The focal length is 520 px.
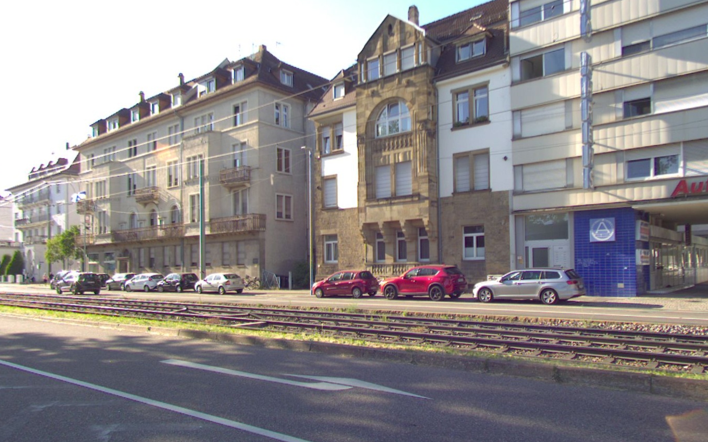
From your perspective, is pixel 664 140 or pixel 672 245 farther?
pixel 672 245

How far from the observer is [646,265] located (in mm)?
25005

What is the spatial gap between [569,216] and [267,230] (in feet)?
75.1

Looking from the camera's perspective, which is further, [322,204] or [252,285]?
[252,285]

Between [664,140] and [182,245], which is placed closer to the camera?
[664,140]

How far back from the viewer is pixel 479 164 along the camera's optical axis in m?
28.5

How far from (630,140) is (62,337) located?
2315cm

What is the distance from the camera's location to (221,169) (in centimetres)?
4314

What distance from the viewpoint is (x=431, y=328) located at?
44.3 ft

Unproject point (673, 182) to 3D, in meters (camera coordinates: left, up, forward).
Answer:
(-13.58, 1.55, 22.32)

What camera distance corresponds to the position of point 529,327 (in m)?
13.4

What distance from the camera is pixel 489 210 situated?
91.1 feet

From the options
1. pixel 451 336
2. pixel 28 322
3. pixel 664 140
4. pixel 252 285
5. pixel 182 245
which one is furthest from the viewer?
pixel 182 245

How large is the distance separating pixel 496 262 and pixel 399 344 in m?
17.0

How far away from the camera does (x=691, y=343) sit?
9858 millimetres

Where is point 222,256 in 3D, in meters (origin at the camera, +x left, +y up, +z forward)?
(10.85, -2.91, 42.83)

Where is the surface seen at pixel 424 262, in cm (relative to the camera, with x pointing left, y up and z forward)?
(-413, -237, 3024)

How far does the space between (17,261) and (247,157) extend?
5645cm

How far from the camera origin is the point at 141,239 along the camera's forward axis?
50924 mm

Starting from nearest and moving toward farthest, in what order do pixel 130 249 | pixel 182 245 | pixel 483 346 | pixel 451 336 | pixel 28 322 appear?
pixel 483 346, pixel 451 336, pixel 28 322, pixel 182 245, pixel 130 249

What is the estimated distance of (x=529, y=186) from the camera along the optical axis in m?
26.5

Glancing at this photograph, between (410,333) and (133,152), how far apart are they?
48.5m

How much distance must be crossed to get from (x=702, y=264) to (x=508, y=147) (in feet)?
76.7
